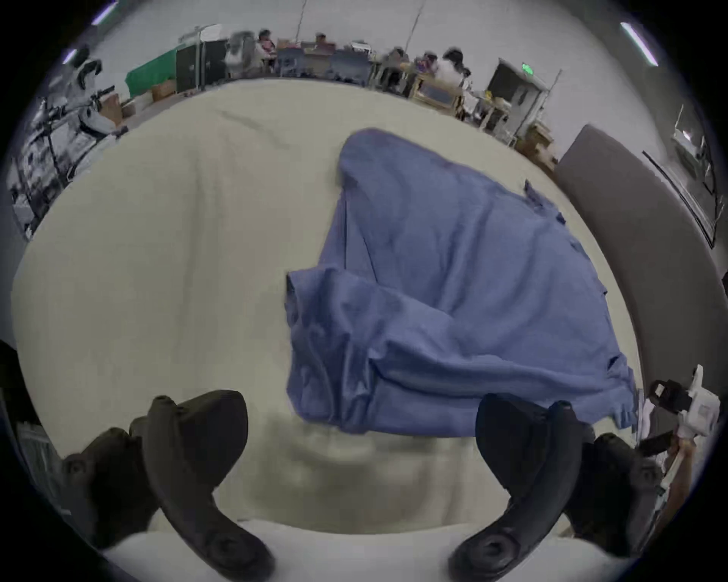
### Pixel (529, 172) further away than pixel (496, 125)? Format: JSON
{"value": false}

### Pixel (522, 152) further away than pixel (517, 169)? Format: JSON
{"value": true}

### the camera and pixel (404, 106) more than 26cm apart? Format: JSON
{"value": true}

